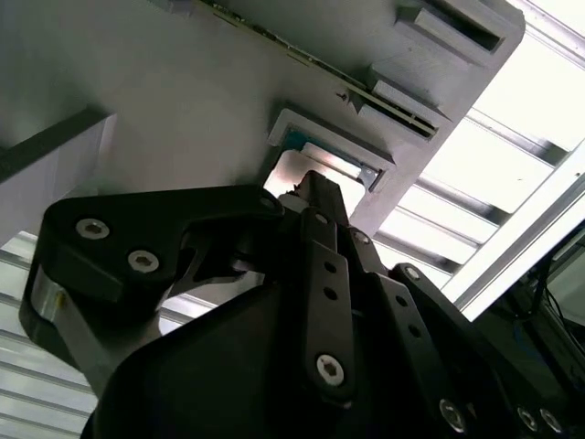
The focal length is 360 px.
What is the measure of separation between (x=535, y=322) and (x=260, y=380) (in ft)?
3.593

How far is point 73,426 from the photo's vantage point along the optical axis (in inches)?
12.89

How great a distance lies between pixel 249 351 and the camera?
7.0 cm

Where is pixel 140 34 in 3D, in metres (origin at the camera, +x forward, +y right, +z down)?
(0.149, -0.063, -0.076)

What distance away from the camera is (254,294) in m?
0.087

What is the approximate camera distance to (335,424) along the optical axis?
6.1 centimetres

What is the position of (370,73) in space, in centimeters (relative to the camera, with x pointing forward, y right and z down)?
(15.0, 3.3, -5.9)

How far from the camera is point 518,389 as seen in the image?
87 millimetres

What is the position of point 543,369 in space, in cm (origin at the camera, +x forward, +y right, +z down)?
(157.3, 110.9, 67.0)

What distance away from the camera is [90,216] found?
79mm

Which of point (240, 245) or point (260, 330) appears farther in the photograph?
point (240, 245)

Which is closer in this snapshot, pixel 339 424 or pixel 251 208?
pixel 339 424

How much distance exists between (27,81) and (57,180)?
57 millimetres

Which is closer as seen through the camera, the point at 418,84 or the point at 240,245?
the point at 240,245

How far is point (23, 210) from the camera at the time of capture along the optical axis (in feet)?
0.414

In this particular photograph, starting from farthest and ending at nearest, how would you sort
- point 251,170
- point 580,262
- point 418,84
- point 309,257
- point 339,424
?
point 580,262 > point 251,170 > point 418,84 > point 309,257 > point 339,424

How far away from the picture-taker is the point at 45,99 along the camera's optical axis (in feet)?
0.541

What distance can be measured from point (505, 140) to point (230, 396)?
0.173 meters

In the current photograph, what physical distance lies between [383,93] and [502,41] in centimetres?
4.3

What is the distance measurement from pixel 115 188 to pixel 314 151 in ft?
0.350

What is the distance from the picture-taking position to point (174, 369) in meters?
0.060

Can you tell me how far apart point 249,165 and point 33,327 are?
11.6cm

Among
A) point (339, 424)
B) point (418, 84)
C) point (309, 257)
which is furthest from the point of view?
point (418, 84)
